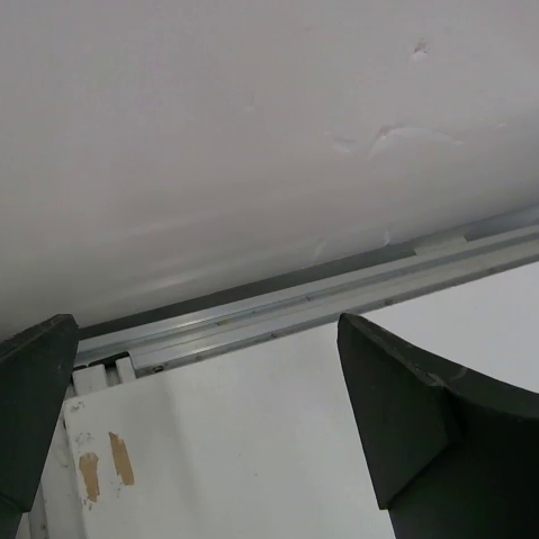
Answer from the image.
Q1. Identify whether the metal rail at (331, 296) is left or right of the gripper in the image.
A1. right

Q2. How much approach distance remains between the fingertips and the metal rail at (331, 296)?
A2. 5.3 inches

